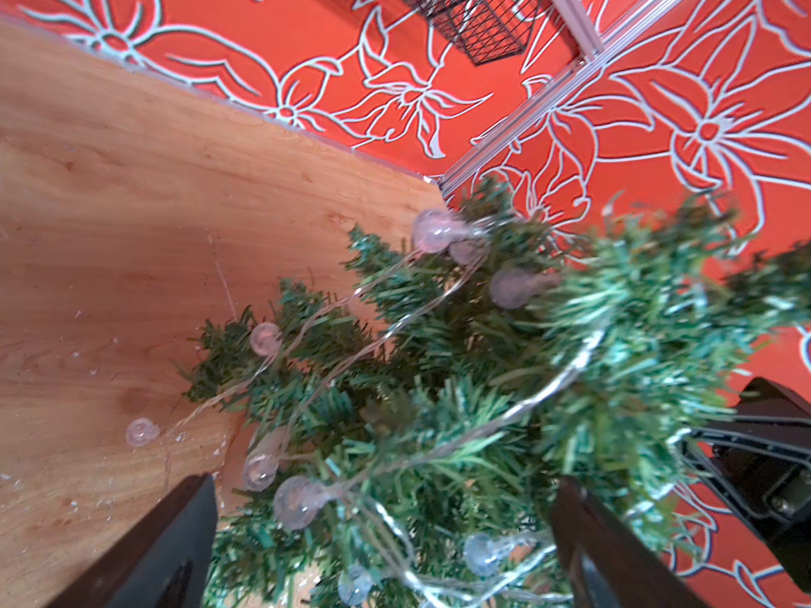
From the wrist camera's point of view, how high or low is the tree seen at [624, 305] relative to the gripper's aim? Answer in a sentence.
Relative to where the jaws point in the wrist view, the tree seen at [624, 305] is 2.8 cm up.
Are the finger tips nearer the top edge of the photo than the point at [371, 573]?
Yep.
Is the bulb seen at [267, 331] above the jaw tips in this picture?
Yep.
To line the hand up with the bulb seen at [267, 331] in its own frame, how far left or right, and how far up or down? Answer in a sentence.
In the gripper's frame, pointing the fingers straight at the bulb seen at [267, 331] calls for a shift of 6.6 cm left and 2.9 cm down.
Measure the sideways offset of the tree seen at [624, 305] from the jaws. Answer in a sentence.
The lateral offset of the tree seen at [624, 305] from the gripper fingertips is 7.5 cm right.
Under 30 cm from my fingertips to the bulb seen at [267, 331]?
yep
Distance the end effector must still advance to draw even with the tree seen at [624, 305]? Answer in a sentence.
The tree seen at [624, 305] lies ahead of the gripper tips, along the gripper axis, by 4.1 cm.
